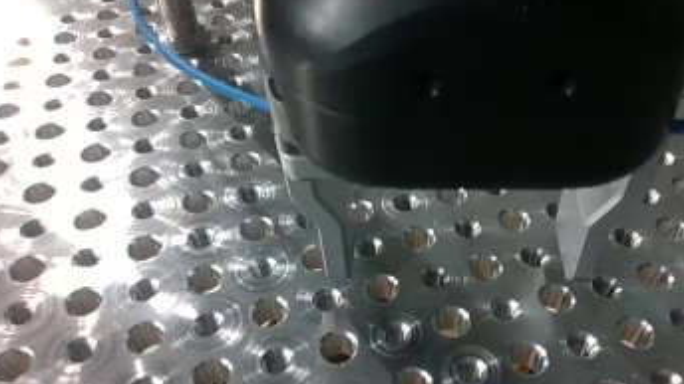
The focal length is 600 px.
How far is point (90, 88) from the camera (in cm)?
20.7
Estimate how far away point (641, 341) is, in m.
0.15
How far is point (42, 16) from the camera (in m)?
0.24
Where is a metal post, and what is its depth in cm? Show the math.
Pixel: (187, 34)
Edges: (161, 16), (191, 6)
Size in the image = √((191 - 161)² + (16 - 6)²) = 32 px
Real size ≈ 1.1 cm
Distance from the camera = focal length · real size / size in the image = 600 · 1.1 / 32 = 20.6 cm
